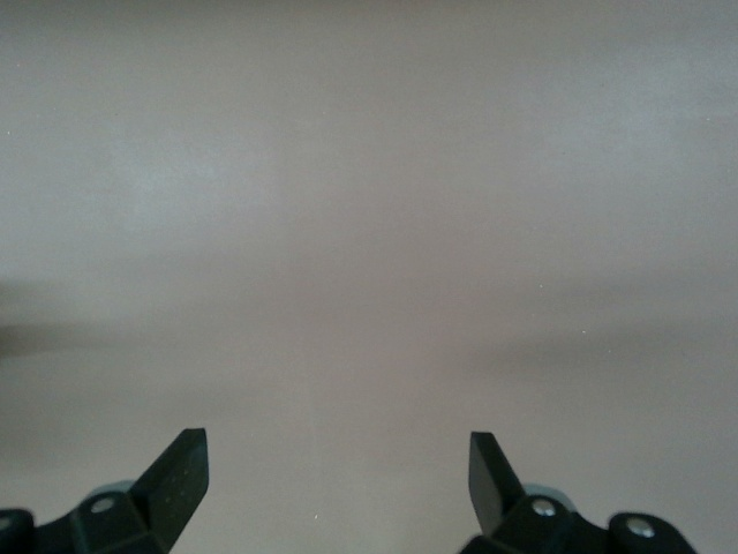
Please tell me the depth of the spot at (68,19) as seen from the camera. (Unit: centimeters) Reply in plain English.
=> The camera is 51.8 cm from the spot at (68,19).
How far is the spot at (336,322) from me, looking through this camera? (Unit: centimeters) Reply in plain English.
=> 56.1 cm, roughly.
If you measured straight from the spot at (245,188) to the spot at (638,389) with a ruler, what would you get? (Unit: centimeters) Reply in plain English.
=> About 54.9 cm, straight-line.
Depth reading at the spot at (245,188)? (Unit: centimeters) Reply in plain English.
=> About 54.1 cm.
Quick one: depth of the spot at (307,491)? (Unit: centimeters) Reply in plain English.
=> Its depth is about 59.4 cm.
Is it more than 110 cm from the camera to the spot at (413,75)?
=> No
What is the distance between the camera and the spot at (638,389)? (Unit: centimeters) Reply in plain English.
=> 55.7 cm, roughly.
